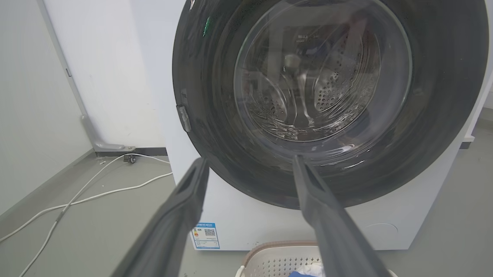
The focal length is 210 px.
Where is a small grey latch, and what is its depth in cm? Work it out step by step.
Position in the image: (184, 118)
Endpoints: (179, 105), (189, 131)
Apparent size = √((189 − 179)² + (131 − 105)²) = 28 px
Actual size ≈ 4.6 cm
Distance = focal length × actual size ÷ apparent size = 210 × 4.6 ÷ 28 = 34.5 cm
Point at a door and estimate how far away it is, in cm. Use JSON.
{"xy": [440, 106], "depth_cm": 33.9}
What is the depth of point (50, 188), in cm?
86.5
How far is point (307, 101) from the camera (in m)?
0.43
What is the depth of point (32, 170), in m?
0.78
